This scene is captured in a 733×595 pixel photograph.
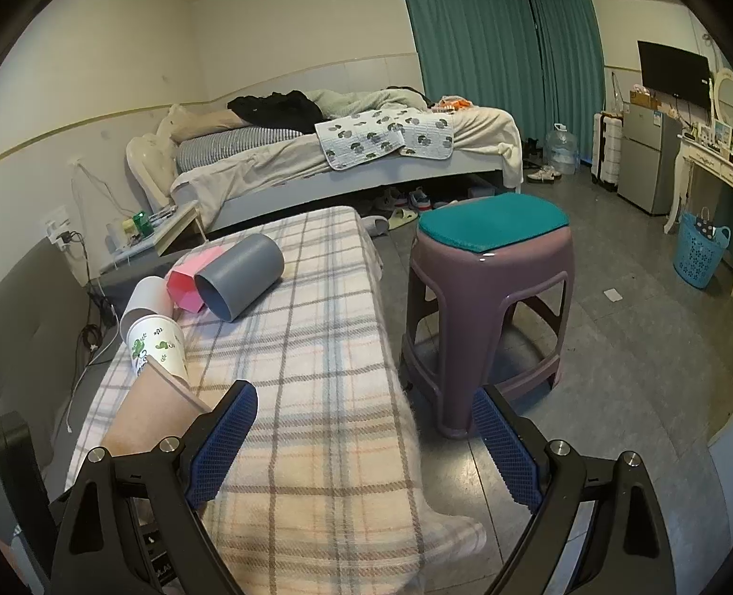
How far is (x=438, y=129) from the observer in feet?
4.149

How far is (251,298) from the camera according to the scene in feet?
1.067

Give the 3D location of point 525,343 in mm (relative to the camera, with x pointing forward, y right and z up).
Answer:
(832, 510, -145)

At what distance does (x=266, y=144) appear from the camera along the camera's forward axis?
1.360m

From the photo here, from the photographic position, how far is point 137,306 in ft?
0.894

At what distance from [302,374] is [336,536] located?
0.463ft

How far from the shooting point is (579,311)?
0.870 m

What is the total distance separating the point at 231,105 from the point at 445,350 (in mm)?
1916

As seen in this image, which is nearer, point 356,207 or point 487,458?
point 487,458

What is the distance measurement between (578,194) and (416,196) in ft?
4.370

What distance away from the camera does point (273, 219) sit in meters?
1.512

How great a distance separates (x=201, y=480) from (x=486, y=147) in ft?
5.518

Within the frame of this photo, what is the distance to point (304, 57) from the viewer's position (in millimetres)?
2021

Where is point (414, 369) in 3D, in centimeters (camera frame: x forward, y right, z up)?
(70.9, 12.0, -18.0)

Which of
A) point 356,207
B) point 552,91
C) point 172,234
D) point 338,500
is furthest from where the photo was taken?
point 552,91

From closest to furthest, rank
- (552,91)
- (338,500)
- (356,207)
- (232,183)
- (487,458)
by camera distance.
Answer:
(338,500) → (487,458) → (232,183) → (356,207) → (552,91)

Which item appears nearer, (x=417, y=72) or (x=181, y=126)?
(x=181, y=126)

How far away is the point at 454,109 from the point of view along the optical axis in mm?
1355

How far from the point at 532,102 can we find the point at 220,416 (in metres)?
3.832

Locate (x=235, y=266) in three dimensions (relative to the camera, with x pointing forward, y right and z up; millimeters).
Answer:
(307, -149, 36)

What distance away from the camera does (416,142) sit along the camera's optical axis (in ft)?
4.264

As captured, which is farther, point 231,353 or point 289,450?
point 231,353

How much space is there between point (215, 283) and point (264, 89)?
2839 millimetres
